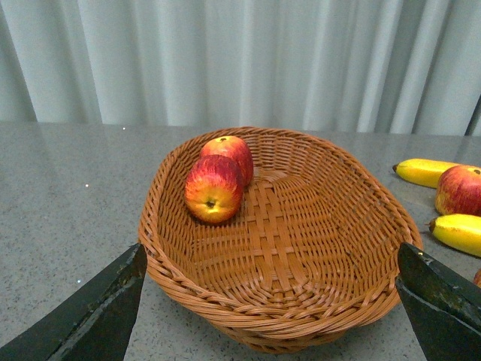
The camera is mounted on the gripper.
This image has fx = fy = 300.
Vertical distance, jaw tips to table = 15 cm.
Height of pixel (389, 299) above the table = 7 cm.
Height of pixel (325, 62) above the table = 14 cm.
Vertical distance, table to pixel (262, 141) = 5 cm.
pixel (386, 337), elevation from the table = 0 cm.
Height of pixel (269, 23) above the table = 21 cm.
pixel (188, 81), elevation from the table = 10 cm.
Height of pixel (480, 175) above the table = 6 cm.
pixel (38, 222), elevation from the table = 0 cm.
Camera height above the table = 22 cm.
